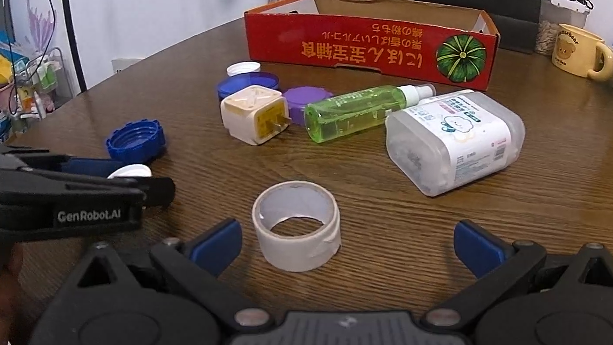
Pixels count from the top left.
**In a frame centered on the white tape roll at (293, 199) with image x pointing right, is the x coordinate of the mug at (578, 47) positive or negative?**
positive

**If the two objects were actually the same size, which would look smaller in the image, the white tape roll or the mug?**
the mug

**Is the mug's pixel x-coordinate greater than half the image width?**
yes

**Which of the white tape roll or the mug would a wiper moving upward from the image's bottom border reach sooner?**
the white tape roll

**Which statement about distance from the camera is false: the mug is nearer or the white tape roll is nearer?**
the mug is nearer

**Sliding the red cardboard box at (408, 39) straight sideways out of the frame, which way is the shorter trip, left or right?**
right

